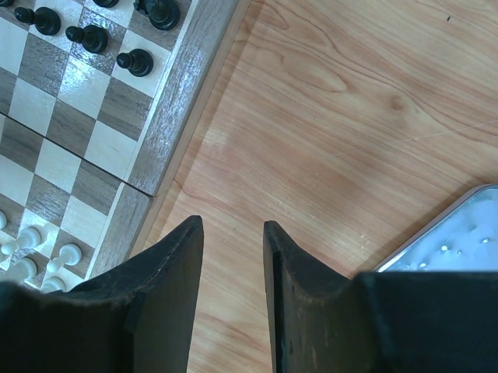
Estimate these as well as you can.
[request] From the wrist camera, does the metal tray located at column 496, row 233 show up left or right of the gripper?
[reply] Right.
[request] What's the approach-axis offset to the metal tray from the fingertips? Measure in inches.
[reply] 1.0 in.
